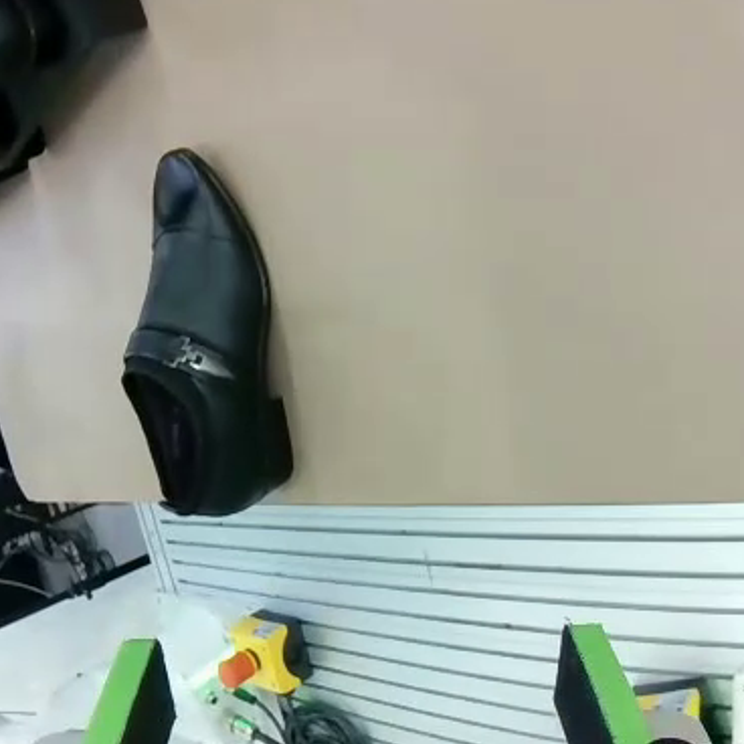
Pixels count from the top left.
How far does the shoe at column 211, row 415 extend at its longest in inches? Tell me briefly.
Around 10.6 inches long.
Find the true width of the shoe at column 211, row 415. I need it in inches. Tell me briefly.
Around 4.0 inches, I'd say.
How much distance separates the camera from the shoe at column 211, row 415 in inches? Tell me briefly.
I'd estimate 19.6 inches.
